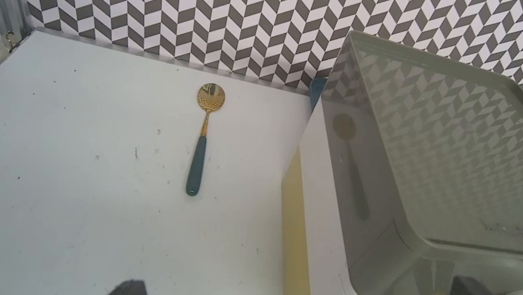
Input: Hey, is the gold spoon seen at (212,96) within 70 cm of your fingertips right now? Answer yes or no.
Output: Yes.
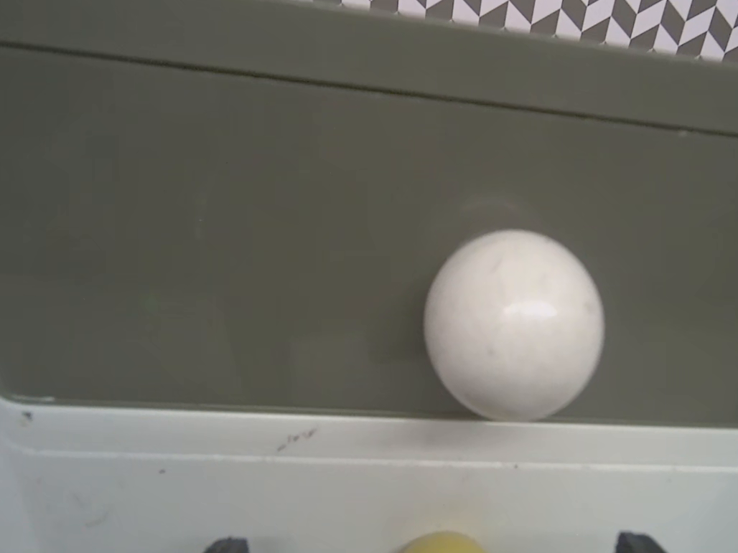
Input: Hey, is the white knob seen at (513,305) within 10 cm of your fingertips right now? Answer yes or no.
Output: Yes.
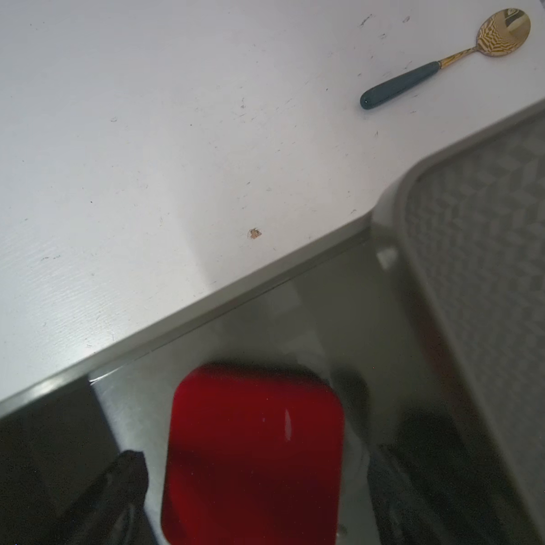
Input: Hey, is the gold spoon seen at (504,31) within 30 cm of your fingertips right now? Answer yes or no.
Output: No.
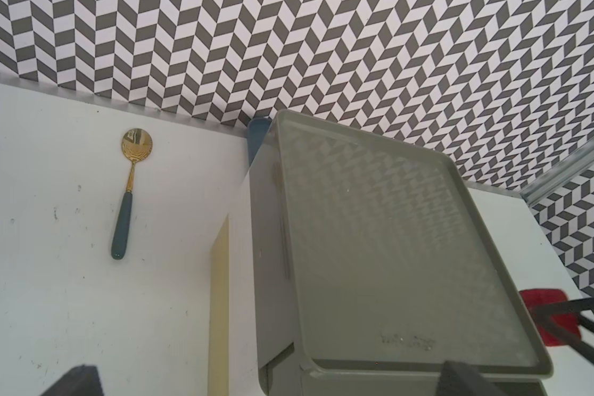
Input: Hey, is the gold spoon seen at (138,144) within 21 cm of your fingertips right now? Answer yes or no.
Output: No.
